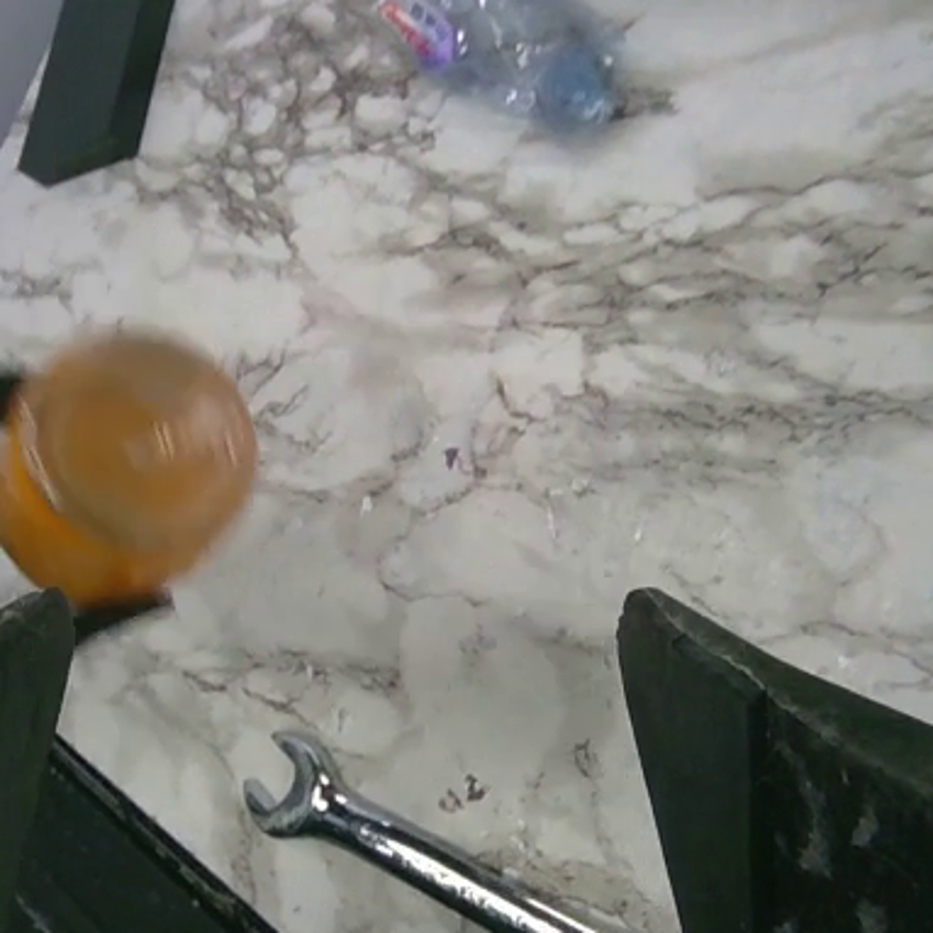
Question: For the bottle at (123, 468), the stationary target, which direction must the marble be moved horizontally in the image?
Answer: left

Question: I'm curious, is the bottle narrower than 17 centimeters? Return a boolean.
Answer: true

